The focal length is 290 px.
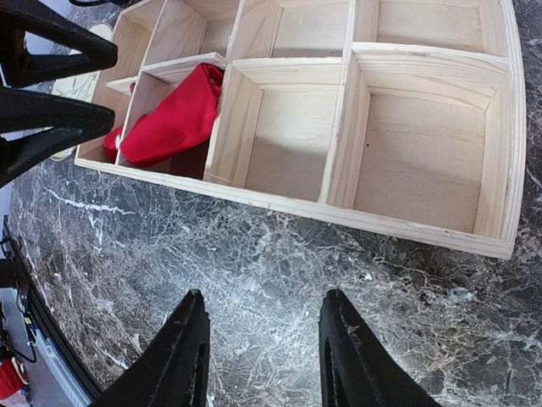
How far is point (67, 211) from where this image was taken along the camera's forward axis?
334 millimetres

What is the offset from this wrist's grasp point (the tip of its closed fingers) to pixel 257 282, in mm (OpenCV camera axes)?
(-4, 22, 107)

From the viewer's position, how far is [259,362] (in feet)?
0.598

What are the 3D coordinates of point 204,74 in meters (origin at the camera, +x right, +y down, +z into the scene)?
(-0.034, -0.077, 0.158)

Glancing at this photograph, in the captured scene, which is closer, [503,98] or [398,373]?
[398,373]

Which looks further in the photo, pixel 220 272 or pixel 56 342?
pixel 56 342

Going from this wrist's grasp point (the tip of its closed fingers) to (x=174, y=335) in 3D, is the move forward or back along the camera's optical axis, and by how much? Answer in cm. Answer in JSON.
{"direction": "back", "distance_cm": 2.4}

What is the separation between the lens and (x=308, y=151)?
17.5 cm

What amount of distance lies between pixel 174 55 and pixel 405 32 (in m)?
0.173

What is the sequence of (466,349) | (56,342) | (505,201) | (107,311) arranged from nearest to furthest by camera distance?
(505,201) → (466,349) → (107,311) → (56,342)

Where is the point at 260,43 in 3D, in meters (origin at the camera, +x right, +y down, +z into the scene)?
(-0.001, -0.112, 0.182)

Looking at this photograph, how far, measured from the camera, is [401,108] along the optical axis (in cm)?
14.8

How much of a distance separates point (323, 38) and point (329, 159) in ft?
0.369

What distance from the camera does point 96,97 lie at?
22.2 cm

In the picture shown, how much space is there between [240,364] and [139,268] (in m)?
0.127

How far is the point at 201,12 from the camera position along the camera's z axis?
21.2 cm

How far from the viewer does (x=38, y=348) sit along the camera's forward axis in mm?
397

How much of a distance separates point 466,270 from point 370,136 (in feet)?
0.306

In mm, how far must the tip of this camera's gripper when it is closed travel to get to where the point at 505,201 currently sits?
95

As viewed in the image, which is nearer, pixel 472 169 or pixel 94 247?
pixel 472 169

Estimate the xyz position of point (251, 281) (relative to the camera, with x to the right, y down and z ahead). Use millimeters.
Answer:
(-8, 52, 190)

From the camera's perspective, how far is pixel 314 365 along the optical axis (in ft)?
0.538

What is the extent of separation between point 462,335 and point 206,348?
139 millimetres

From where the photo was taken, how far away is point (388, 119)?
0.498 feet

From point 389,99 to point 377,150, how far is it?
0.032 metres

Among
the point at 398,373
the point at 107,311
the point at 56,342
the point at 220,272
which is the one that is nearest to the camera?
the point at 398,373

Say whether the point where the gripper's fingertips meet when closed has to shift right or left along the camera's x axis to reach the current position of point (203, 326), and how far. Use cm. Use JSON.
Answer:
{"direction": "left", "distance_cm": 1.8}
